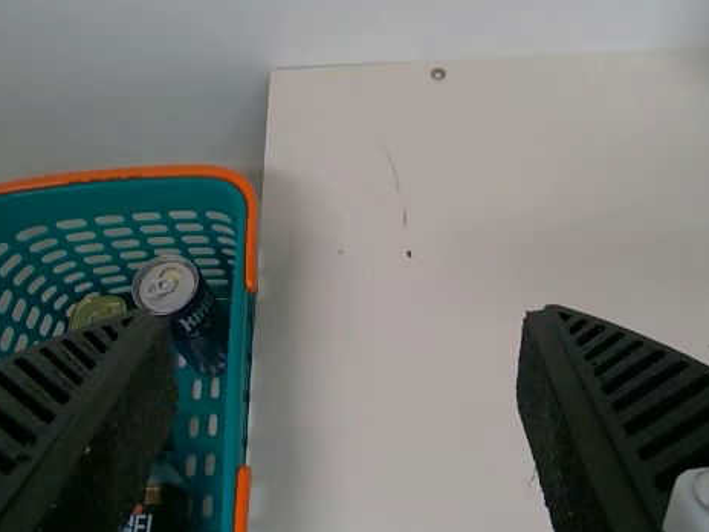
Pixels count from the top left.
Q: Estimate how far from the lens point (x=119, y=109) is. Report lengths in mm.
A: It's 665 mm away.
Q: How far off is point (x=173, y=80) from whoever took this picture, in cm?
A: That's 63.1 cm.
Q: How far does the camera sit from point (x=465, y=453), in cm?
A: The depth is 42.9 cm.
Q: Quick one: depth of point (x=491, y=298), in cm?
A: Estimated at 48.2 cm.
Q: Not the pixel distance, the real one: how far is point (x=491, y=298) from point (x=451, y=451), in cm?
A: approx 12.7 cm
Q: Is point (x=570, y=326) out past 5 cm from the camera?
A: Yes.
